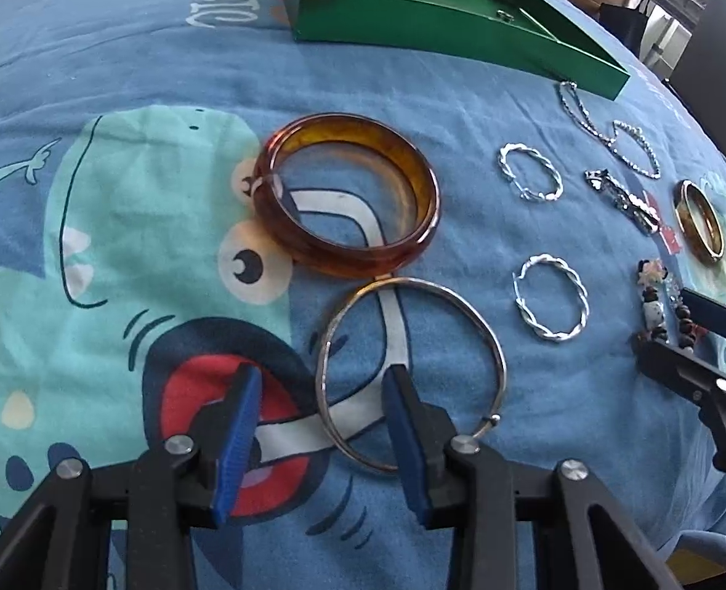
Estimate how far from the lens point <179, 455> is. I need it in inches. About 2.8 inches.
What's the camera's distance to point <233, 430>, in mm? About 84 millimeters.
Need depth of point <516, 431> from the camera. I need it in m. About 0.125 meters.
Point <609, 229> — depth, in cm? About 17.6 centimeters.
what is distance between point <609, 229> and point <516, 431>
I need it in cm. About 12.8 centimeters.
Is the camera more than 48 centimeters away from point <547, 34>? Nope.
